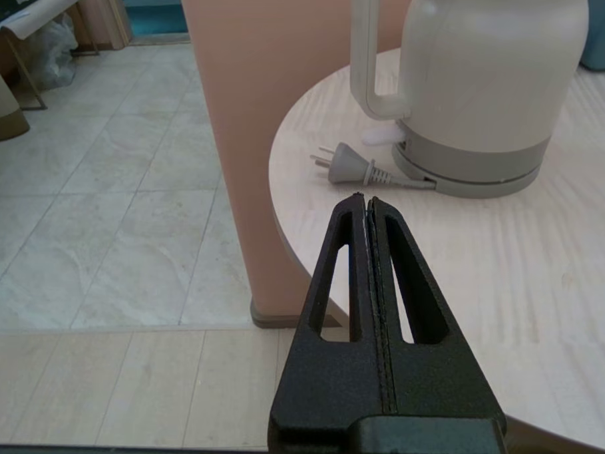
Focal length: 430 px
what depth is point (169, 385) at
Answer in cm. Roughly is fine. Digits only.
112
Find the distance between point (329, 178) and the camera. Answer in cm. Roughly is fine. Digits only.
40
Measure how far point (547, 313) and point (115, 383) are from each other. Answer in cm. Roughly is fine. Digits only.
112
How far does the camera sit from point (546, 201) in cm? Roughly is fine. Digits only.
38
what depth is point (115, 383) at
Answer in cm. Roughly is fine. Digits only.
113
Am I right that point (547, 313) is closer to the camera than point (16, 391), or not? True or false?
true
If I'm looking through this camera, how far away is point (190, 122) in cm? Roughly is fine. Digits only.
205
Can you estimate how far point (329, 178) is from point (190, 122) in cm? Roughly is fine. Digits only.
179
